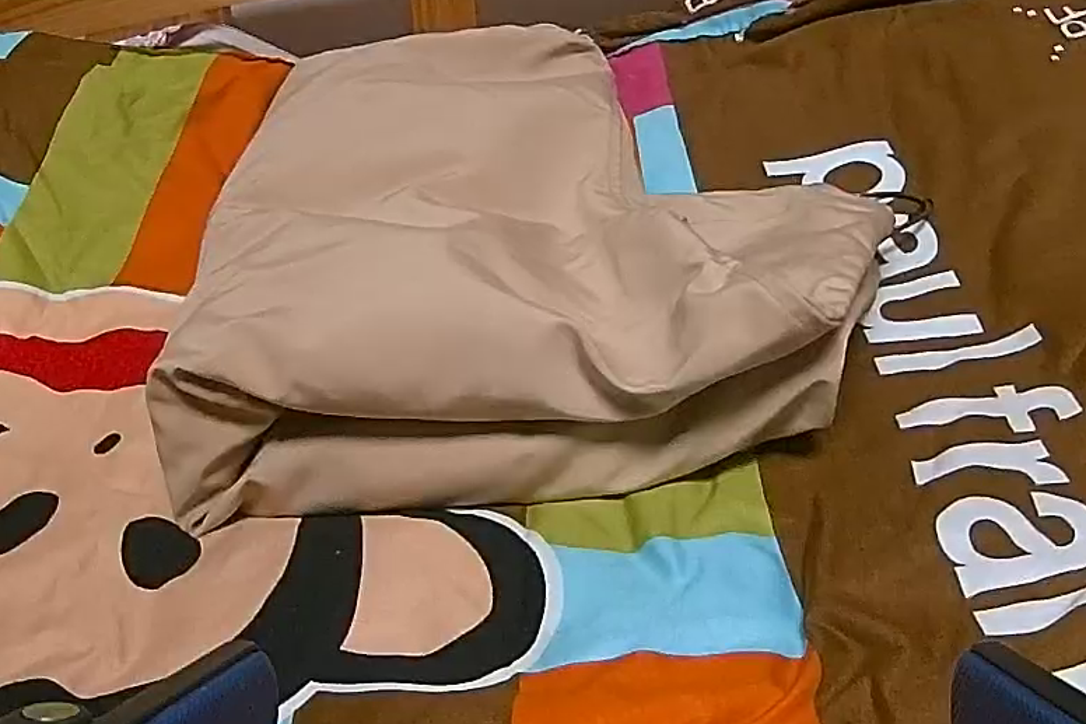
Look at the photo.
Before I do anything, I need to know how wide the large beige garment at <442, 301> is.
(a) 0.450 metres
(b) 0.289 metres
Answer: b
